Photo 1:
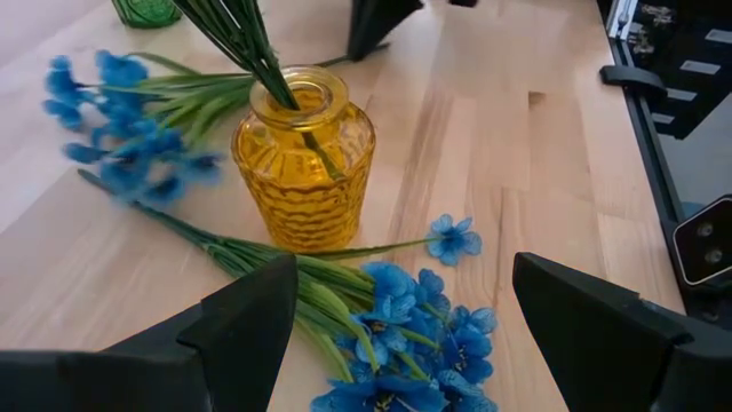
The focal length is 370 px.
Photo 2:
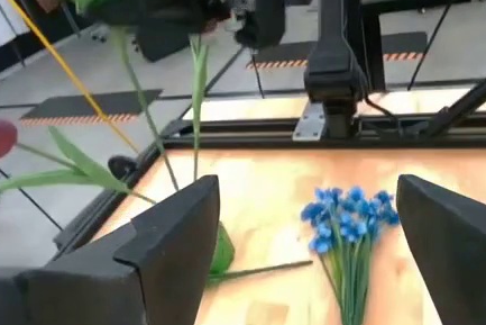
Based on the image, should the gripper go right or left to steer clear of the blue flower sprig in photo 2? Left.
